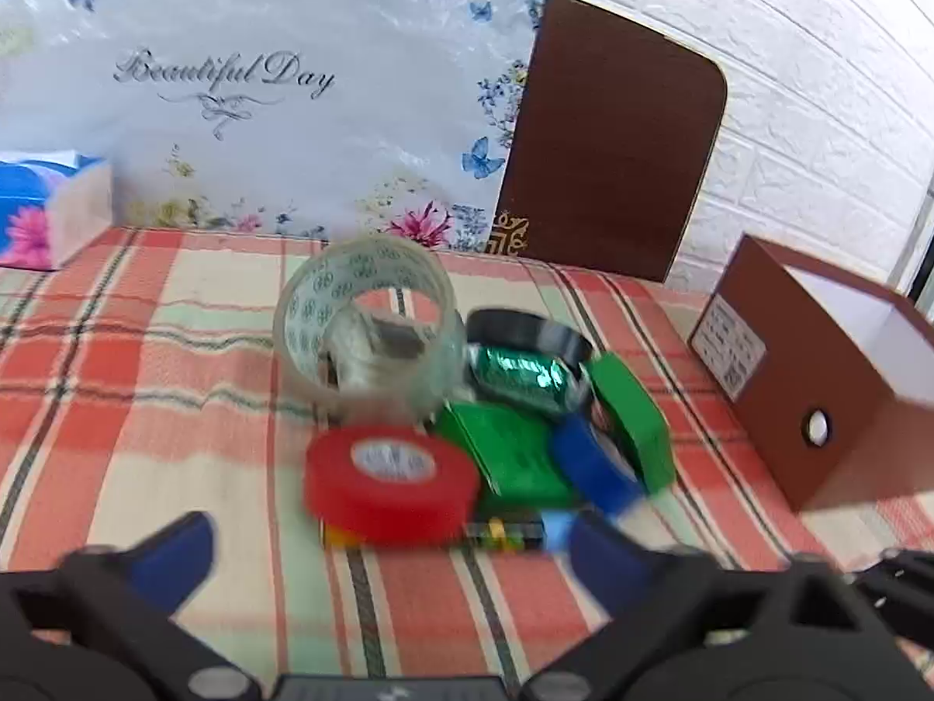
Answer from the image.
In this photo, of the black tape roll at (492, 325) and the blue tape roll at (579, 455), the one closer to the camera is the blue tape roll.
